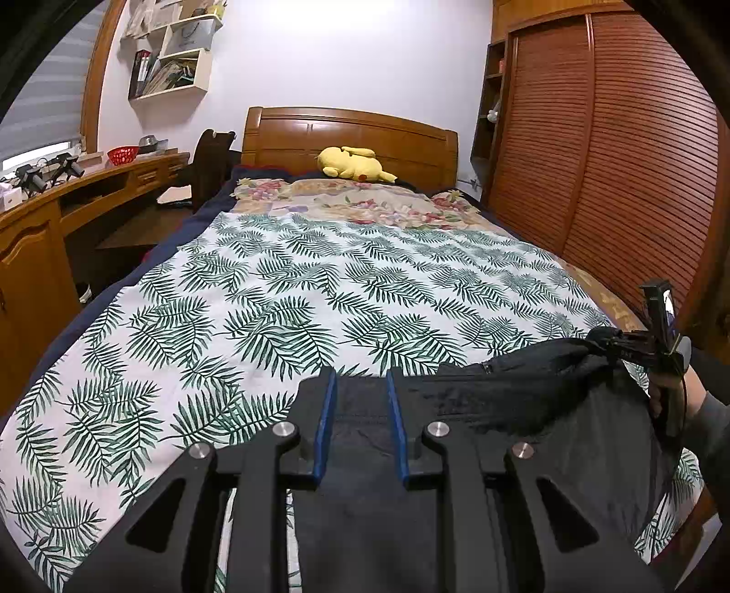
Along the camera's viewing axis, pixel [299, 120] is 1.491 meters out.
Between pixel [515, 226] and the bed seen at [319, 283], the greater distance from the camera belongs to pixel [515, 226].
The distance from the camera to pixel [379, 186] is 1.486 meters.
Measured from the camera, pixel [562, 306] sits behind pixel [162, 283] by 0.148 meters.
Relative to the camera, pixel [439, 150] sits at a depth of 1.724 meters.
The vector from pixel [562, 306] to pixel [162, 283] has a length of 0.951 meters.
